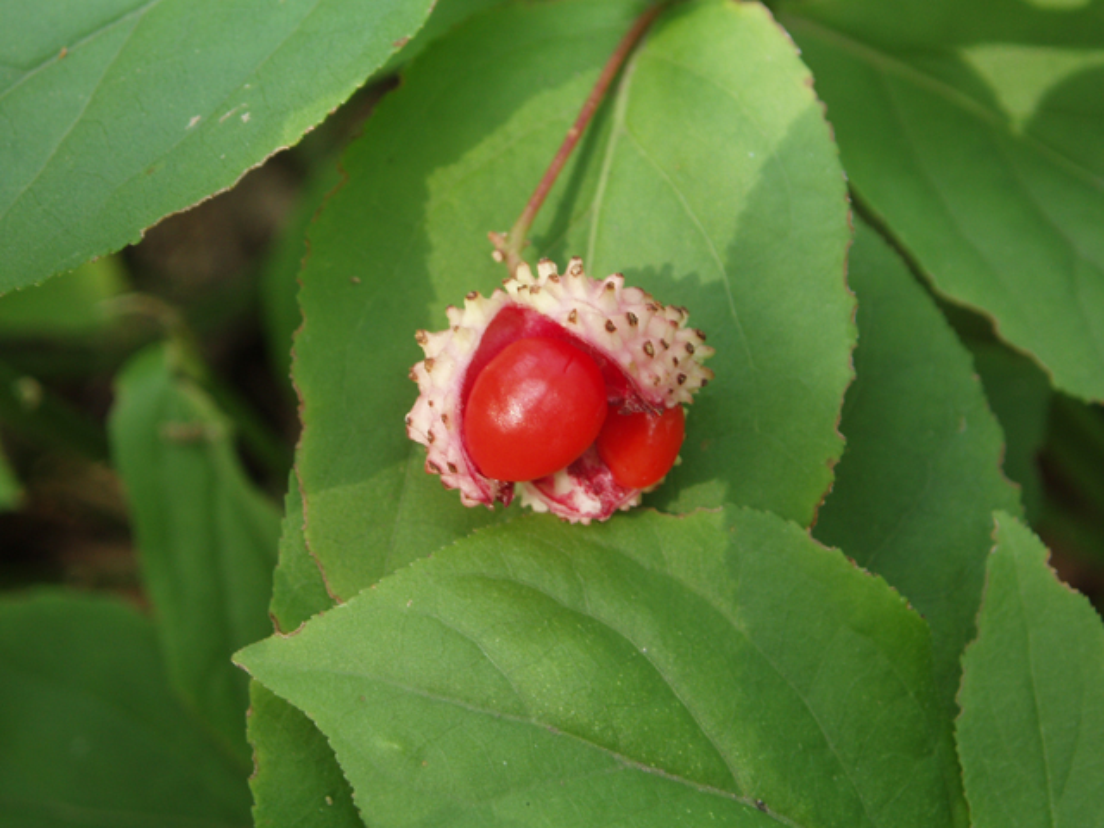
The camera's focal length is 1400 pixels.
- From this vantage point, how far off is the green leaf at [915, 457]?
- About 8 cm.
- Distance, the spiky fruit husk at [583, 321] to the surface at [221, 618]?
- It comes to 4 cm.
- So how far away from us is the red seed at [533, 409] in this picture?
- Maybe 7 cm.
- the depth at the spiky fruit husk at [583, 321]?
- Estimated at 7 cm.
